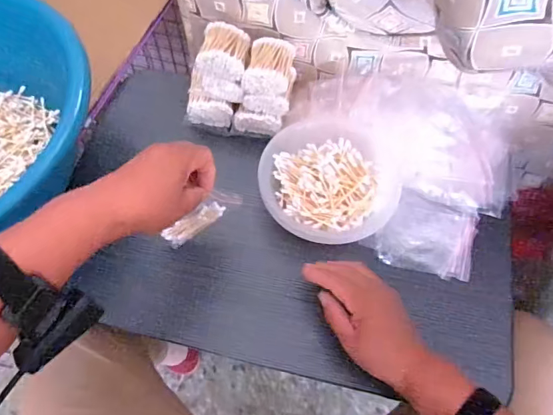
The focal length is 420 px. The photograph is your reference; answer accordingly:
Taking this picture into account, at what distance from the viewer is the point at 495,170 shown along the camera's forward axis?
0.559 metres

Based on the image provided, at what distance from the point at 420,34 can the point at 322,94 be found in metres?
0.144

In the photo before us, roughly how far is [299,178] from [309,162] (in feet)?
0.091

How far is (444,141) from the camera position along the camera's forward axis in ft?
1.779

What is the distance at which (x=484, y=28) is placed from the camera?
1.095ft

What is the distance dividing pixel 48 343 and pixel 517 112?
2.037 feet

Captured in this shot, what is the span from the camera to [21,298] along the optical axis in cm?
29.7

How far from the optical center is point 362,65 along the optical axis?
573 mm

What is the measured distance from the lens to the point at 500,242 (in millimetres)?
538

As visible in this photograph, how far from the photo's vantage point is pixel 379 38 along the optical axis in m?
0.540

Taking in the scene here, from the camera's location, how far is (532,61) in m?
0.359

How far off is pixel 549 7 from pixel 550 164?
466 mm

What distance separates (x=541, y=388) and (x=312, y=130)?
16.44 inches

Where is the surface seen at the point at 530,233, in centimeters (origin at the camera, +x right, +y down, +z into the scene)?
(43.8, 4.5, 72.9)

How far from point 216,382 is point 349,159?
64.4 centimetres

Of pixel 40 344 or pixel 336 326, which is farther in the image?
pixel 336 326

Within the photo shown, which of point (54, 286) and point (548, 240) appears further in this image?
point (548, 240)

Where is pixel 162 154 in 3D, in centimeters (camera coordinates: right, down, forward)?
(-10.2, -4.7, 37.9)

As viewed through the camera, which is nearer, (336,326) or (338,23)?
(336,326)

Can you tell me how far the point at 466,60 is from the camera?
37.4cm

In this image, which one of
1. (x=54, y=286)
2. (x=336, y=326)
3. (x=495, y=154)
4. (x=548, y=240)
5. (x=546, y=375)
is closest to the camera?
(x=54, y=286)

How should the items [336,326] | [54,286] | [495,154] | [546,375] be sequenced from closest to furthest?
[54,286] → [336,326] → [546,375] → [495,154]

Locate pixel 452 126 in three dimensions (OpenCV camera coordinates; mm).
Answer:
(223, -103, 536)
